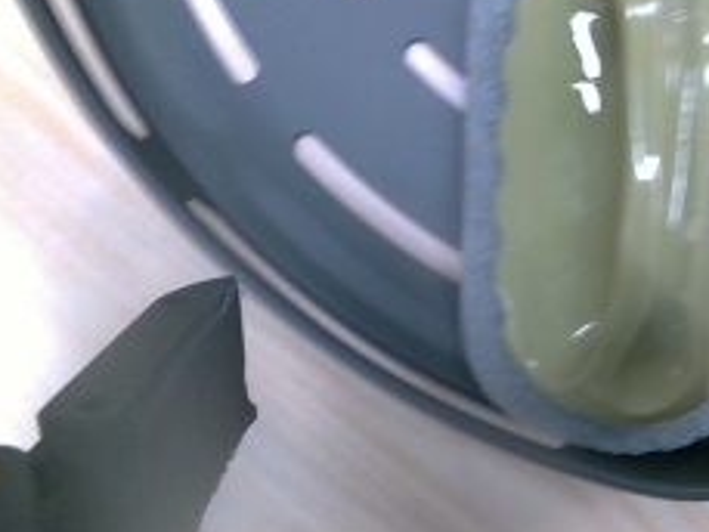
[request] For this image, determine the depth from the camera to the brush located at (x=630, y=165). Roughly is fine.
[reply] Around 139 millimetres.
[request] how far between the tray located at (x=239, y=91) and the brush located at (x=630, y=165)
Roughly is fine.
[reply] Around 110 millimetres.
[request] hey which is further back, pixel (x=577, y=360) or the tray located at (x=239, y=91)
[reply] The tray located at (x=239, y=91).
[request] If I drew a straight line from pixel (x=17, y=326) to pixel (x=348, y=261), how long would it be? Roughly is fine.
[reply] Around 102 millimetres.
